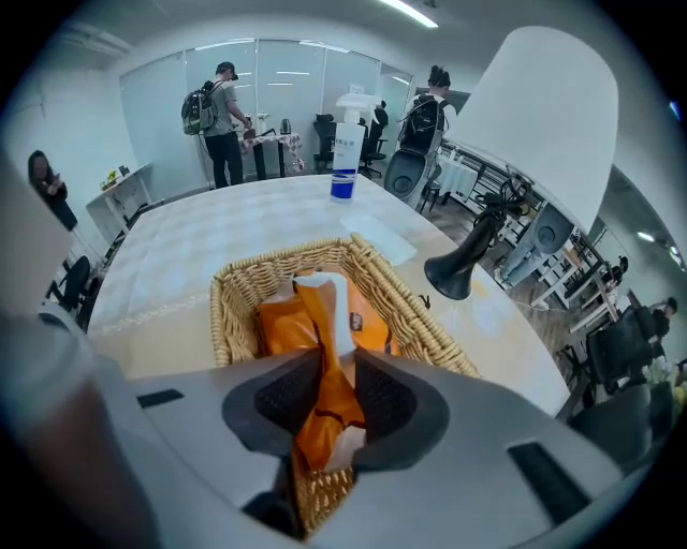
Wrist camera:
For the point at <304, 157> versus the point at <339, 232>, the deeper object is the point at <304, 157>.
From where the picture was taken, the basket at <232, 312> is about 0.110 m away.
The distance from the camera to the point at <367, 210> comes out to 0.384 m.
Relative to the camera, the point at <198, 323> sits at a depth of 0.158 m.
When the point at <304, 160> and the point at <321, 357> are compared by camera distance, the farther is the point at <304, 160>.
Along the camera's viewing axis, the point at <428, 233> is 0.356 m out.
